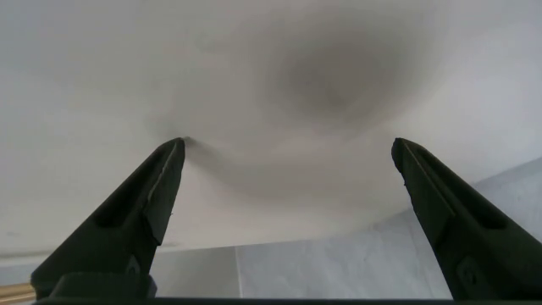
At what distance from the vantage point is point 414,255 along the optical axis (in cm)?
60.0

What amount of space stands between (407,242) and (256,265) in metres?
0.481

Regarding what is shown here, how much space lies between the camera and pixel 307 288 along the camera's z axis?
76.1 cm

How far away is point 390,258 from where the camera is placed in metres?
0.632

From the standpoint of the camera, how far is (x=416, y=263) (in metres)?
0.596

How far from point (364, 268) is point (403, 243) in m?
0.114

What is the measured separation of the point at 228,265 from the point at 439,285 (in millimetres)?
552

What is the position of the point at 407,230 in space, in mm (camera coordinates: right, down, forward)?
(308, 172, 618)

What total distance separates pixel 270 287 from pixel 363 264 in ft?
1.041

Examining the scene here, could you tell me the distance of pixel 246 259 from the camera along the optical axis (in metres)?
0.888

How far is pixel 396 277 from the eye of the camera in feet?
2.024

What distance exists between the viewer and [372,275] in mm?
653

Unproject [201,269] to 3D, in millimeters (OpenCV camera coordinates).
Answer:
(-191, 328, 779)

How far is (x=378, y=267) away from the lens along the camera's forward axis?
646 mm

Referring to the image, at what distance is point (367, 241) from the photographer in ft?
2.212

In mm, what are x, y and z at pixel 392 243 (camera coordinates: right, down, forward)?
(281, 208, 636)
